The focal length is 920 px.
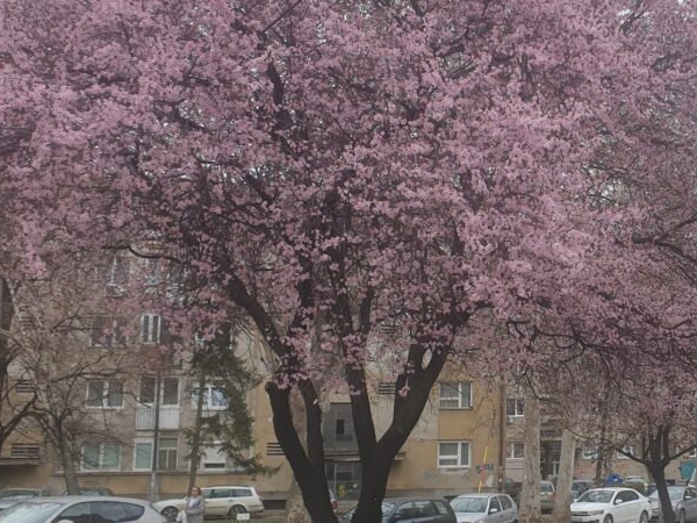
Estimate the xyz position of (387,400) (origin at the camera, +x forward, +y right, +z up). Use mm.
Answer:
(43371, 1836, -6543)

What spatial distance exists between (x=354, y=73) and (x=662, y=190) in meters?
4.59

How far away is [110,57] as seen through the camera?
10012 mm

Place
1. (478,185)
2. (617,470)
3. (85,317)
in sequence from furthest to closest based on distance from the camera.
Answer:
(617,470) → (85,317) → (478,185)

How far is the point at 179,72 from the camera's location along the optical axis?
9.84m

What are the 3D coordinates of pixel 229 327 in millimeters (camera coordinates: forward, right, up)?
(15380, -1978, -1091)

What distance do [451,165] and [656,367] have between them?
461 centimetres

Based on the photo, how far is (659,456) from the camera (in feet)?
82.2

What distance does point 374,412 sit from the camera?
45.6 m

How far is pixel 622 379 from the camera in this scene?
43.4 feet

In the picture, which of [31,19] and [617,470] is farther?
[617,470]

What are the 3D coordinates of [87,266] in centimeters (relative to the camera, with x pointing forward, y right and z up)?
(1356, -380, -8)

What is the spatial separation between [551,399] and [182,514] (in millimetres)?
9005

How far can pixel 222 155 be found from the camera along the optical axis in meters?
10.5

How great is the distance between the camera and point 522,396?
30.1 metres

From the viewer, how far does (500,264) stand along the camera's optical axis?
9.40 m

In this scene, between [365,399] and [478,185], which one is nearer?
[478,185]

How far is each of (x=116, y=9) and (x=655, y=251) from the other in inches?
298

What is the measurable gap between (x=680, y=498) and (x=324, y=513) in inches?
1047

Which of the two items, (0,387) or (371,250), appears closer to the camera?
(371,250)

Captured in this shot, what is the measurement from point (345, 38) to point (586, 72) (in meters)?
2.79

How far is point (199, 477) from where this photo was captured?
45619mm

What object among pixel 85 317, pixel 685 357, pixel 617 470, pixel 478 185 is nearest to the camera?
pixel 478 185
